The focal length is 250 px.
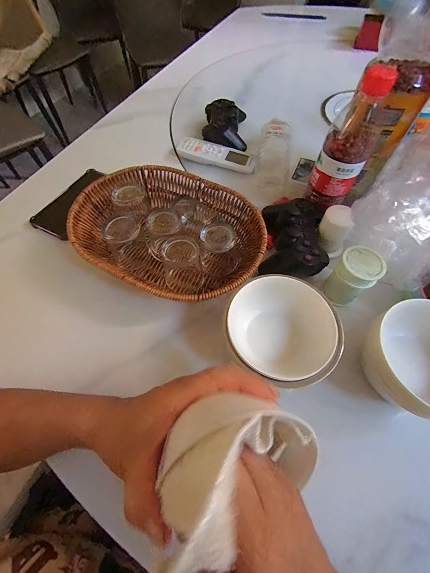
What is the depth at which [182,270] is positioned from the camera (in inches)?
14.40

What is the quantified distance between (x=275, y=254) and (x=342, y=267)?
3.64 inches

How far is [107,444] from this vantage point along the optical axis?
0.180m

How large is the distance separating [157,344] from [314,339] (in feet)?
0.626

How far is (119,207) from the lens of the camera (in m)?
0.416

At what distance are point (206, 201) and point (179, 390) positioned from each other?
0.998 ft

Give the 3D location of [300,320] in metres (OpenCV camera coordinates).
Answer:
(0.106, 0.043, 0.313)

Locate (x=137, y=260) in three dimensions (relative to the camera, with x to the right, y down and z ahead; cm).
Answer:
(-11.7, -4.0, 38.0)

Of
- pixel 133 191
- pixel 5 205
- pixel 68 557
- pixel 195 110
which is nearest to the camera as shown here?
pixel 68 557

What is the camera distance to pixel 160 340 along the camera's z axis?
32.1 centimetres

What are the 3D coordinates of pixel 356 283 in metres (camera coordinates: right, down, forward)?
(0.171, -0.003, 0.305)

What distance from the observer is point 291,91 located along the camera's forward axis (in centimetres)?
69.7

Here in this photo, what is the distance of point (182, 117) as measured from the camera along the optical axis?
2.035 ft

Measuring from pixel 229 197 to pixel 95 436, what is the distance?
336mm

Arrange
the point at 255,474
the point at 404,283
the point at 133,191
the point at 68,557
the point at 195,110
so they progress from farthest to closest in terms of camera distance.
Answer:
the point at 195,110 → the point at 133,191 → the point at 404,283 → the point at 68,557 → the point at 255,474

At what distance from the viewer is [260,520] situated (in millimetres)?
131

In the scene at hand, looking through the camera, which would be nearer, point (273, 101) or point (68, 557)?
point (68, 557)

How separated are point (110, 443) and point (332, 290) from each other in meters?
0.311

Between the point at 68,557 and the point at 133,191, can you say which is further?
the point at 133,191

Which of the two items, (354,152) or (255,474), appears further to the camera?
(354,152)

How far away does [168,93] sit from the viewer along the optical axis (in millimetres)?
691

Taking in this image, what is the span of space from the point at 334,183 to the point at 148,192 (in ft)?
0.948

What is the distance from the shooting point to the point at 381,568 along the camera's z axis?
0.744 ft
